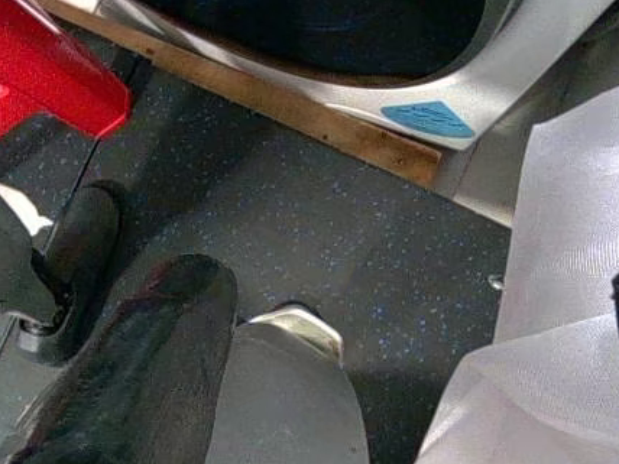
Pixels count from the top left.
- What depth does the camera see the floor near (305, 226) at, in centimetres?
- about 65.2 cm
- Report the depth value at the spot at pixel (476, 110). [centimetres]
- about 56.1 cm
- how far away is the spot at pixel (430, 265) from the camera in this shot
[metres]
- about 0.640 m
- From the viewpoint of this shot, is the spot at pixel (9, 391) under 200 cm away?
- yes
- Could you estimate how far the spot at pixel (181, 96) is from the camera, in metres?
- about 0.679 m
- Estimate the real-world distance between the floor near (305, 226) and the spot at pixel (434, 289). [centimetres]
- about 15.9 cm
